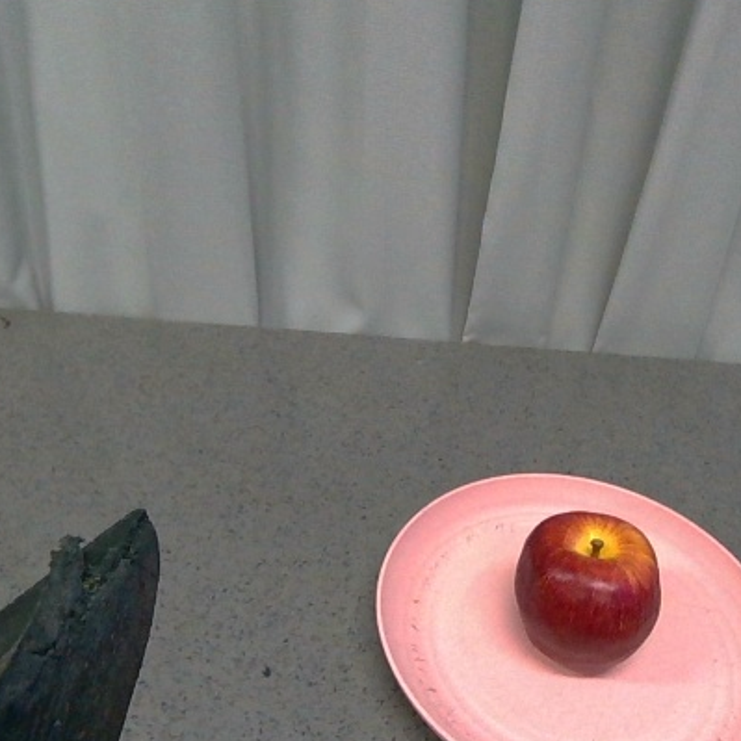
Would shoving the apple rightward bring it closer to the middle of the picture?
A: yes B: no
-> B
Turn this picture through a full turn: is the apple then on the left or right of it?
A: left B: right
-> B
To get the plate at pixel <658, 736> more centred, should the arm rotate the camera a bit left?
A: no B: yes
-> A
